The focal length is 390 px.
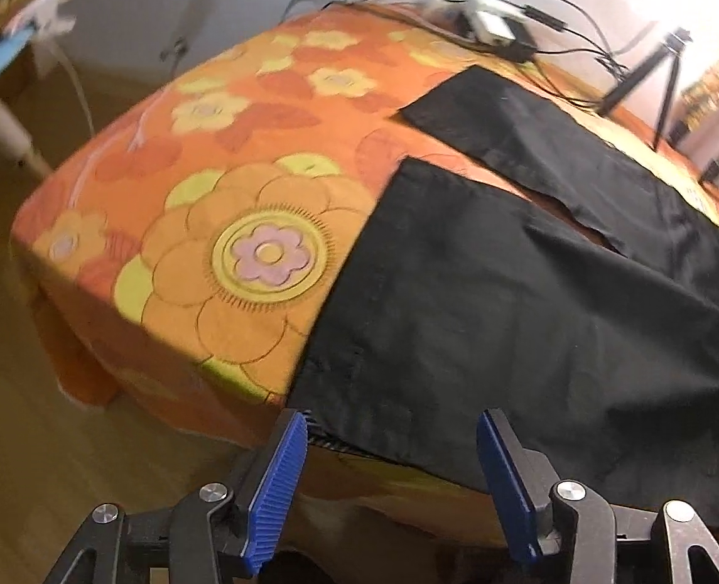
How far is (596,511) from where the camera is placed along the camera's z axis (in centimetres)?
5.7

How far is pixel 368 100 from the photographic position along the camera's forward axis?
0.986ft

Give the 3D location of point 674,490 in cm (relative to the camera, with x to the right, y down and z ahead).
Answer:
(18.0, 11.2, 14.4)

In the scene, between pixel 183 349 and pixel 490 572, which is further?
pixel 490 572

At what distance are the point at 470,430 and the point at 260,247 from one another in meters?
0.139

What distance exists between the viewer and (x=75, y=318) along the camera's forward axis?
0.211m

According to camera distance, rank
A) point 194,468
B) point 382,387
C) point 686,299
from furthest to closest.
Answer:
point 194,468 → point 686,299 → point 382,387

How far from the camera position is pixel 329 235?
0.211 meters

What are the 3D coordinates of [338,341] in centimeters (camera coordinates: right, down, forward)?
(-0.9, 2.2, 17.3)

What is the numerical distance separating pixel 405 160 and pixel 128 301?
0.196 m

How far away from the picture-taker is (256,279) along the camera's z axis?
0.190 metres

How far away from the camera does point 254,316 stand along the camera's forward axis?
178mm

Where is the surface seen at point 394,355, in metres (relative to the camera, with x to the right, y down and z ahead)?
(0.016, 0.029, 0.172)

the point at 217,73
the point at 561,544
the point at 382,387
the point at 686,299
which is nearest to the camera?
the point at 561,544

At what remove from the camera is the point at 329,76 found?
0.319 m

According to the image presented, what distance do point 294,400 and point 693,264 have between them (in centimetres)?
38.5

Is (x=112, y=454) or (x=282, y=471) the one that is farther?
(x=112, y=454)

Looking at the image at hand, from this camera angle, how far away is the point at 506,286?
0.206m

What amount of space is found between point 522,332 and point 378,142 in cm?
16.8

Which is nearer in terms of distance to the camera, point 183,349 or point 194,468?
point 183,349

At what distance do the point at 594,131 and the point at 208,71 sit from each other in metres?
0.429

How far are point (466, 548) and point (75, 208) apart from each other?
1.848ft

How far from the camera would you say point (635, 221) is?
0.281 metres
